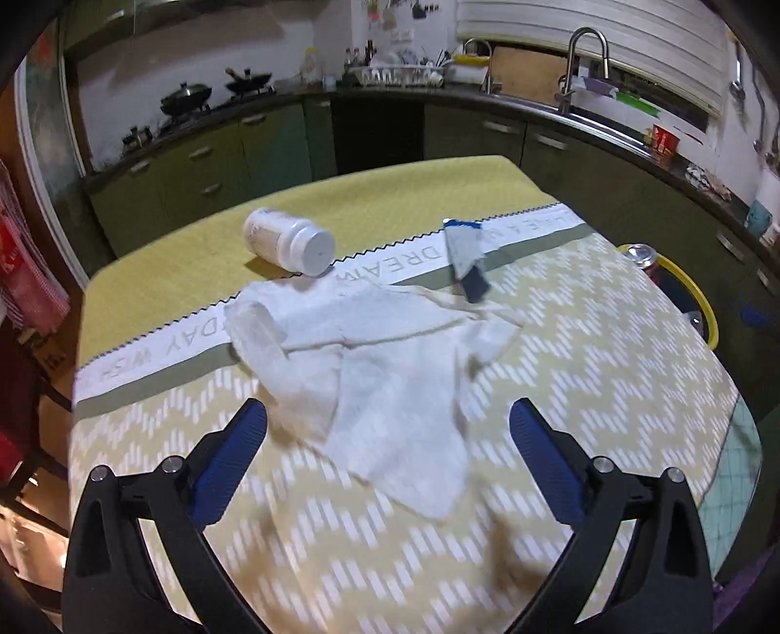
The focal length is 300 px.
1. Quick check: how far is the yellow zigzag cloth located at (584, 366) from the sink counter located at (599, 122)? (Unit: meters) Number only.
1.309
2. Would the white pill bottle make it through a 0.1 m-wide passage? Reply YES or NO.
YES
